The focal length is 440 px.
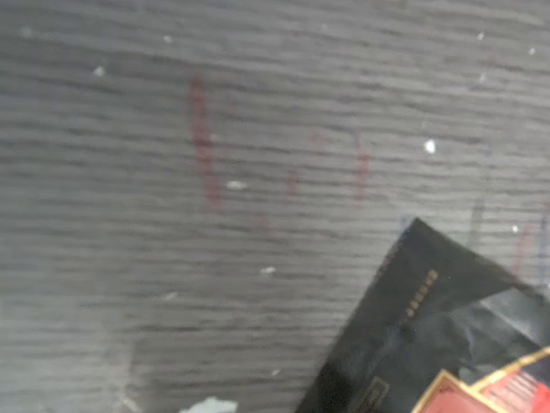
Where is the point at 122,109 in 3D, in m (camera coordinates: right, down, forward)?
(-0.022, -0.013, 0.077)

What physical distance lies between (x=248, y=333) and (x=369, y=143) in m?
0.04

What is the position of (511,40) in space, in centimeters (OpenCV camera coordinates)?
(4.3, -2.9, 7.6)

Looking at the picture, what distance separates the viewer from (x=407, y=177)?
7.9 cm

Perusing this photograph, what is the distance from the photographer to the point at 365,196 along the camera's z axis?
7.9 cm

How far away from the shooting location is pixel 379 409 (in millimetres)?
77

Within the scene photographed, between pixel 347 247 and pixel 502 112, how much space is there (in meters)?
0.04

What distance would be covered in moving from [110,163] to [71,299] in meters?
0.02

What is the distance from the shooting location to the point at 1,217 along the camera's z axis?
0.08 metres

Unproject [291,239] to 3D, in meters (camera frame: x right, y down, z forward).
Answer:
(0.004, 0.006, 0.080)

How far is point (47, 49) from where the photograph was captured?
0.249 feet

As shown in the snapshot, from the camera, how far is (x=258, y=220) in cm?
7.9

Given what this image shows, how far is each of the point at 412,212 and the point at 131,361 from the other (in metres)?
0.06

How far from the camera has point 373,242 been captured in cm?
8.0

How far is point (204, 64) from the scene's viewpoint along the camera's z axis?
76mm

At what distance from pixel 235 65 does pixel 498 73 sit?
4.6 cm

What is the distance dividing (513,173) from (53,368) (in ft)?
0.29

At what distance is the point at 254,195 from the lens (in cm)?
7.9
